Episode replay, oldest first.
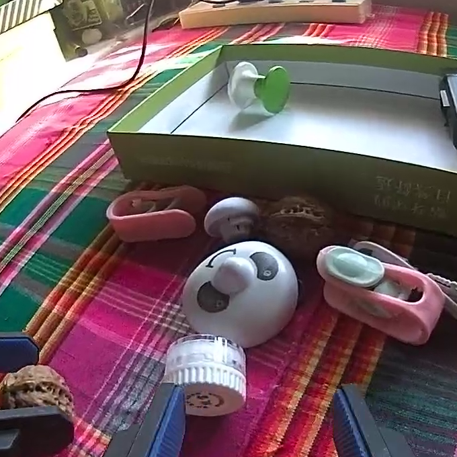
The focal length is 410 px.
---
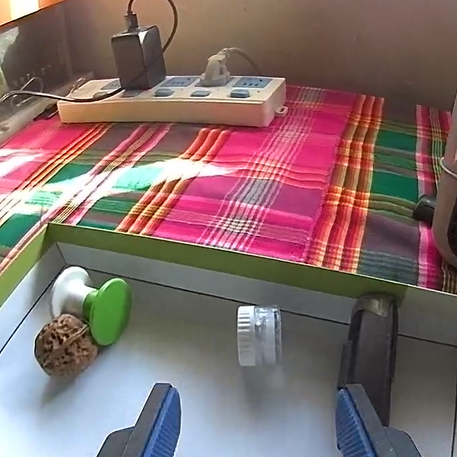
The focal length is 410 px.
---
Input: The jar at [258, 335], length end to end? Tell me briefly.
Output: Somewhere around 2.6 centimetres.
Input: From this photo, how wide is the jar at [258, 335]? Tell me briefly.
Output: 1.9 centimetres wide.
